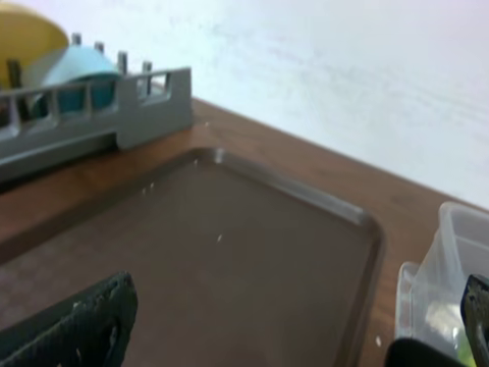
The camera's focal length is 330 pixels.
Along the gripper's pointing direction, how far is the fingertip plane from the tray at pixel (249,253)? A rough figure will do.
211 mm
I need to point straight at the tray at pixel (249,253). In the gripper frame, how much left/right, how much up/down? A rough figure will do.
49 mm to the left, 140 mm down
